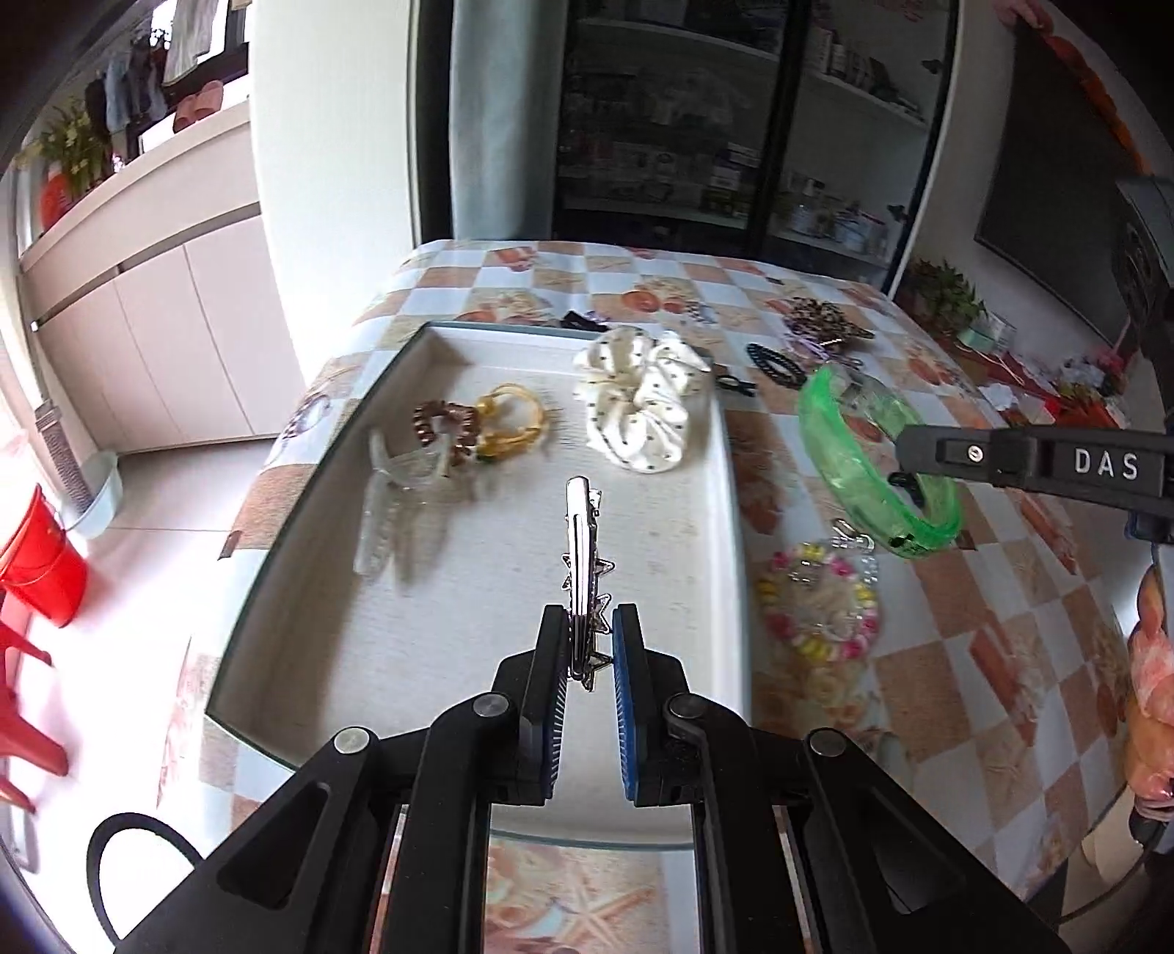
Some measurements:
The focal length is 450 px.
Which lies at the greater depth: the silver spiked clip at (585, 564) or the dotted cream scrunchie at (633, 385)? The dotted cream scrunchie
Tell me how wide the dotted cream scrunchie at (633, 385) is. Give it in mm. 69 millimetres
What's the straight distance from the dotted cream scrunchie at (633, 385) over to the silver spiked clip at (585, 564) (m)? 0.166 metres
